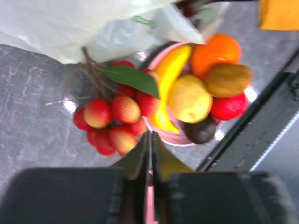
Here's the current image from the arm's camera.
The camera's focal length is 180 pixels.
the yellow round fruit seen at (188,97), width
Report lengths in cm. Format: JSON

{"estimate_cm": 7.5}

How far back from the lens is the yellow round fruit seen at (188,97)? Report lengths in cm. Format: JSON

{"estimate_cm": 29.4}

What's the as-the-crow-flies distance from the yellow round fruit seen at (188,97) to the pink plate seen at (174,137)? Report lengths in cm. Format: JSON

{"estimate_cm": 10.4}

